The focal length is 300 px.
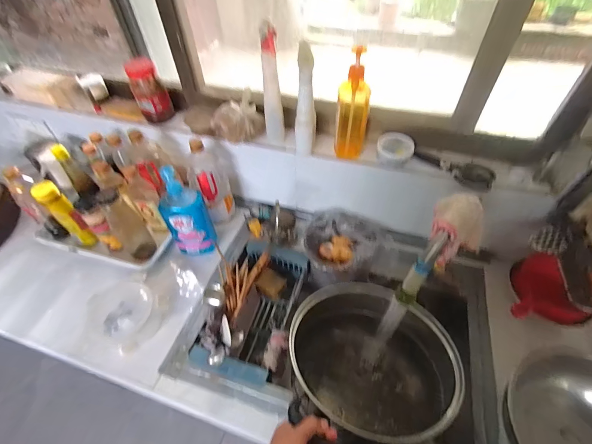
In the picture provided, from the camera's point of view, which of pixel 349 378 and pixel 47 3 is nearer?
pixel 349 378

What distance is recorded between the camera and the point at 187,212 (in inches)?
30.76

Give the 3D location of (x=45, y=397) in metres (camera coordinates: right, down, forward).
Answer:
(-1.222, 0.852, 1.446)

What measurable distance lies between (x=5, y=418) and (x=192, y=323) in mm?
1417

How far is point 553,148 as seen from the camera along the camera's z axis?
0.711 m

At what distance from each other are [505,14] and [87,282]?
48.37 inches

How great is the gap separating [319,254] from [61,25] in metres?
2.509

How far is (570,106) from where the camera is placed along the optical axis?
647 mm

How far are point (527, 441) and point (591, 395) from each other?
0.168 m

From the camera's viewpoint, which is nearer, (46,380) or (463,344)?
(463,344)

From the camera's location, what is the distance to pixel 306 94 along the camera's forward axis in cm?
69.6

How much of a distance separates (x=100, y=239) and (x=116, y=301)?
21.1 centimetres

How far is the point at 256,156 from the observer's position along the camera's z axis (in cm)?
83.2

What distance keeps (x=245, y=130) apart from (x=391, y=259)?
0.558 meters

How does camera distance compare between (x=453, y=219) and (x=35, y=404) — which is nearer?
(x=453, y=219)

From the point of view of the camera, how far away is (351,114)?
0.726 meters

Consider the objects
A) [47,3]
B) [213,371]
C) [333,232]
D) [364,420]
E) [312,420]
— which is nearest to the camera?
[312,420]

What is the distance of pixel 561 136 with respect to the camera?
0.688 metres

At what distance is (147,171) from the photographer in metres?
0.838

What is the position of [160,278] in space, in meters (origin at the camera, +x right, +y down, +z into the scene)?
(-0.406, 0.169, 0.891)

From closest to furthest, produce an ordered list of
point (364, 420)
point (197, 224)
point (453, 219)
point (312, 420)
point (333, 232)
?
point (312, 420)
point (453, 219)
point (364, 420)
point (197, 224)
point (333, 232)

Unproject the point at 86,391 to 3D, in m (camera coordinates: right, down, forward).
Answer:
(-1.057, 0.851, 1.496)

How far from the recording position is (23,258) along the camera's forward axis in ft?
3.042
